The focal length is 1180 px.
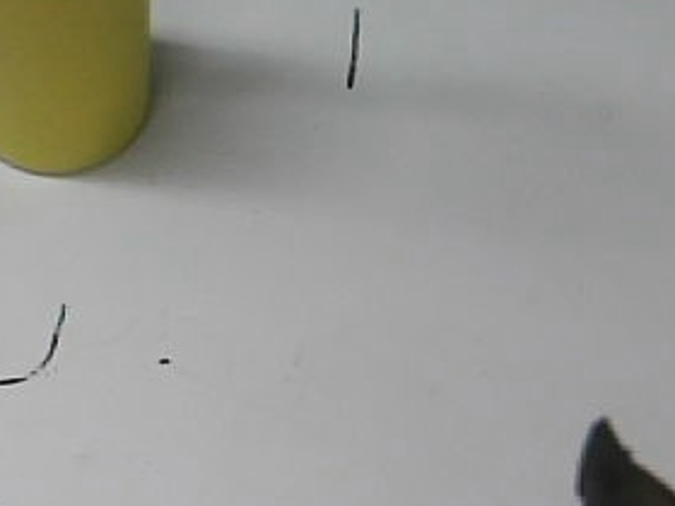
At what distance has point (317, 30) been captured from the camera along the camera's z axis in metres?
0.439

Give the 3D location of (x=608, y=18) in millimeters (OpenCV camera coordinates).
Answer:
(104, -91, 464)

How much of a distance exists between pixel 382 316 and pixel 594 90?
12.9 centimetres

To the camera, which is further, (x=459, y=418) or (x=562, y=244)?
(x=562, y=244)

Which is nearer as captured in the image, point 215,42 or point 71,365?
point 71,365

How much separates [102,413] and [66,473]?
0.83 inches

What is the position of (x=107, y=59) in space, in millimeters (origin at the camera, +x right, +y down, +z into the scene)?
(-69, -58, 350)

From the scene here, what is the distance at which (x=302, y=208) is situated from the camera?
1.313 ft

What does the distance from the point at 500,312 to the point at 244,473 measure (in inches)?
3.99

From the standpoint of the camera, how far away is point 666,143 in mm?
438

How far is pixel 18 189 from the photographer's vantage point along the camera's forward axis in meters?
0.386

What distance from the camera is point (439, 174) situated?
41.6 cm

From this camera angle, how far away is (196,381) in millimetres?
363

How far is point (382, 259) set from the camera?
396mm

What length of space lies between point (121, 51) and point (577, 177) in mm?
169

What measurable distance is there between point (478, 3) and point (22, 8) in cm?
19.9

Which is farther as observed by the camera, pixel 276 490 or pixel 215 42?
pixel 215 42

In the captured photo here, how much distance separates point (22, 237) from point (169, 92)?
7.6cm

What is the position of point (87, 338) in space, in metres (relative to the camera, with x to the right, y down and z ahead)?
(-0.077, 0.027, 0.365)

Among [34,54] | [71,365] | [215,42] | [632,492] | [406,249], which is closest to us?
[632,492]

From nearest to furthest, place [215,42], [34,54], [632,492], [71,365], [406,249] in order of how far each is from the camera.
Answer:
1. [632,492]
2. [34,54]
3. [71,365]
4. [406,249]
5. [215,42]

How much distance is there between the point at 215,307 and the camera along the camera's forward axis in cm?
37.7

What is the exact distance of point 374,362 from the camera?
37.6cm
